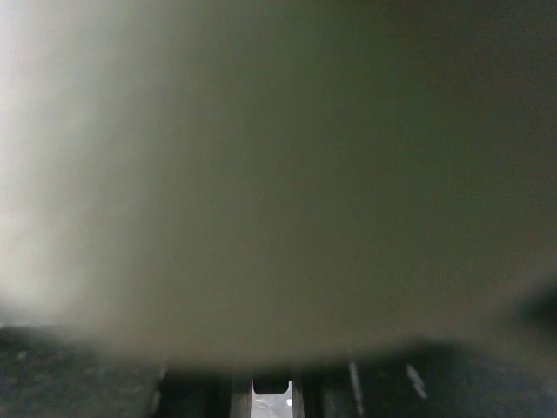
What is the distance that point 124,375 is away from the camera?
31mm

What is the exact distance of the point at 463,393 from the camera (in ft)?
0.100

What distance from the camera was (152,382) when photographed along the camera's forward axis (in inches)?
1.23

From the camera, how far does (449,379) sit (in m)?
0.032

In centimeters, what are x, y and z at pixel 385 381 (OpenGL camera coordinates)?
(1.0, -1.6, -3.1)

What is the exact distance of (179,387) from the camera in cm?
4.1

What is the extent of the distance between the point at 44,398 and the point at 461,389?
0.038 m

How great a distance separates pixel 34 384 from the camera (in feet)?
0.103

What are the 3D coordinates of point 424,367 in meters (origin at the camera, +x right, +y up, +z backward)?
(0.014, -0.015, -0.032)

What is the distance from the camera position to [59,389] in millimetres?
31

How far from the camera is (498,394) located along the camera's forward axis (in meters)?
0.030

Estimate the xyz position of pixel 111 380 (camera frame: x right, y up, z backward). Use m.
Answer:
(-0.015, -0.016, -0.031)

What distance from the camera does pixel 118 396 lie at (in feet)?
0.102
